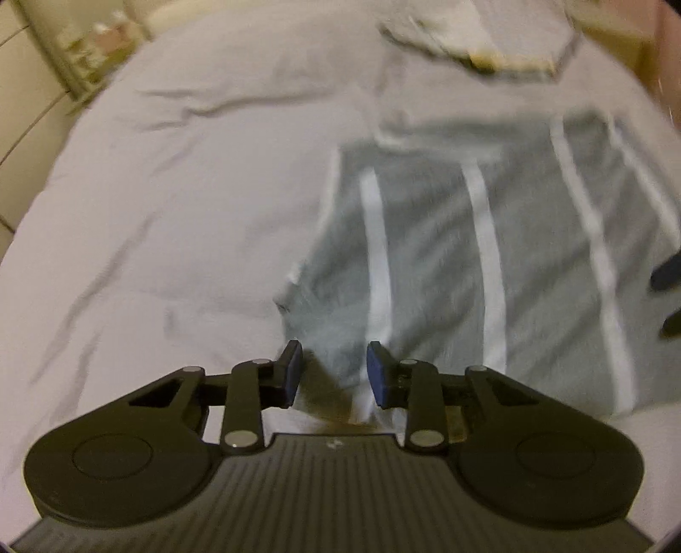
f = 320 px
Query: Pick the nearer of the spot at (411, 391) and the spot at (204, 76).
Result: spot at (411, 391)
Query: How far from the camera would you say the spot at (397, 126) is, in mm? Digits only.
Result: 264
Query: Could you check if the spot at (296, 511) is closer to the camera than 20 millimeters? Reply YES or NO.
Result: NO
